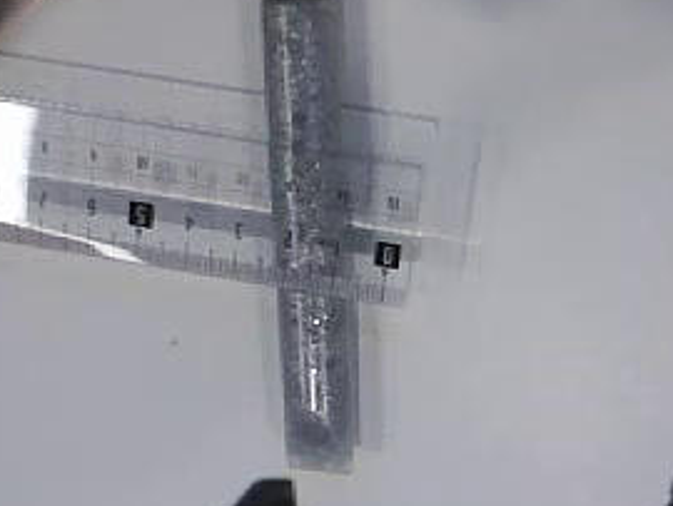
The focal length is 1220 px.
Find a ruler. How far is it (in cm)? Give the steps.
Position in the image: (36, 153)
Edges: (38, 250), (63, 63)
Apparent size = sqrt((63 - 38)^2 + (250 - 63)^2) = 189 px
True size ≈ 3.9 cm
Depth = focal length * true size / apparent size = 1220 * 3.9 / 189 = 25.2 cm
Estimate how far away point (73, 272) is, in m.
0.263
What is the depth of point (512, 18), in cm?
23.8
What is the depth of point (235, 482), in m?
0.270
